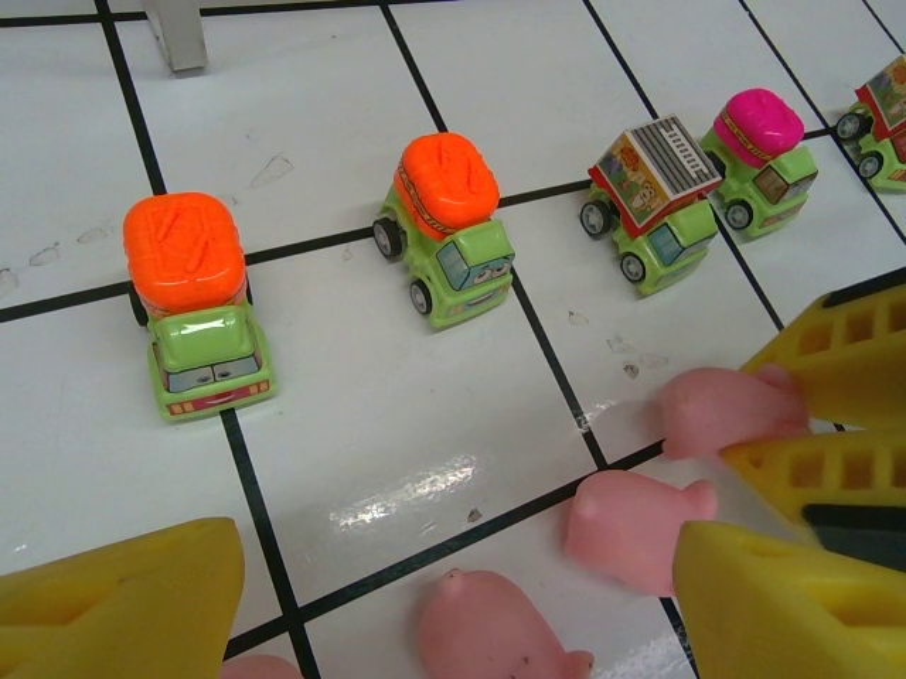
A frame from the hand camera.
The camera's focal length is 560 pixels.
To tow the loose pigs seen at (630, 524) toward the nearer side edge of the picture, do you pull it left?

No.

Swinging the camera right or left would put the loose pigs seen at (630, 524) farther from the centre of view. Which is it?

Left.

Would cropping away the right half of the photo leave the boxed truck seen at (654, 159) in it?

No.

